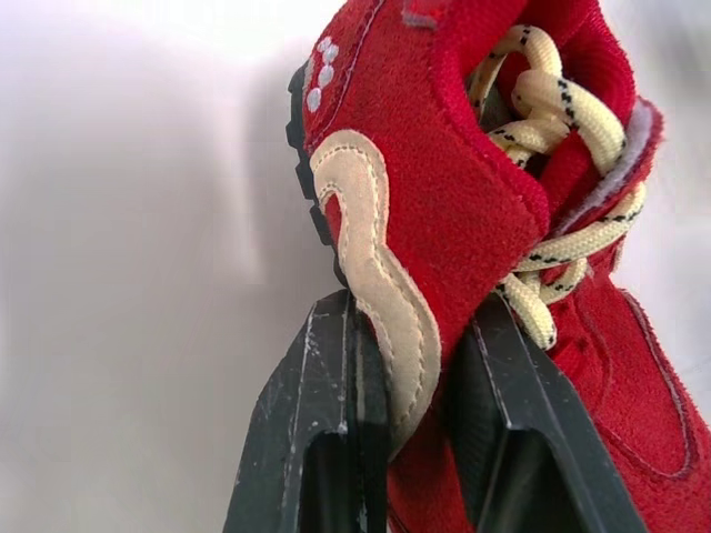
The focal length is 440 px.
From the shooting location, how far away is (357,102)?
7.8 cm

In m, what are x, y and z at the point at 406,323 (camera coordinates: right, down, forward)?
(0.007, 0.009, 0.066)

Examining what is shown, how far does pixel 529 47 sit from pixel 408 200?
0.035 m

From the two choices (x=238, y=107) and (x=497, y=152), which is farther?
(x=238, y=107)

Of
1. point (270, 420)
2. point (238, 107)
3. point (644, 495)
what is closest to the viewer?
point (270, 420)

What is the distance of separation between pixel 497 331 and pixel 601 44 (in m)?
0.053

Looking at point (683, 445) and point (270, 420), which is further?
point (683, 445)

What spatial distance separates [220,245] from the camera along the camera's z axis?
11.8 cm

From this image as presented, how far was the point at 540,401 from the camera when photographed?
60mm

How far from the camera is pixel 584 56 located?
0.076 m

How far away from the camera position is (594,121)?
68mm

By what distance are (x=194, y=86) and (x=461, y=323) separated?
0.324ft

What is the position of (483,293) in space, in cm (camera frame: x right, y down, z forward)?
(1.9, 0.4, 6.6)

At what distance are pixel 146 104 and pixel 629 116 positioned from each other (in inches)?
4.32

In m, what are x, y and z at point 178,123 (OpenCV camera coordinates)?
(-0.048, -0.038, 0.117)

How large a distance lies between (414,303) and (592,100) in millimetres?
42

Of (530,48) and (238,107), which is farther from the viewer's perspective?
(238,107)

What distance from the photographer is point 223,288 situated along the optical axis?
0.116 meters

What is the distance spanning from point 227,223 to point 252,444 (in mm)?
73

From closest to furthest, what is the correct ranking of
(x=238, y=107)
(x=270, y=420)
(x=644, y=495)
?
1. (x=270, y=420)
2. (x=644, y=495)
3. (x=238, y=107)

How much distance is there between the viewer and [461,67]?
0.231 feet

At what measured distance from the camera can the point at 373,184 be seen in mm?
72

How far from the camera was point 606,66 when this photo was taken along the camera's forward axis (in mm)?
74
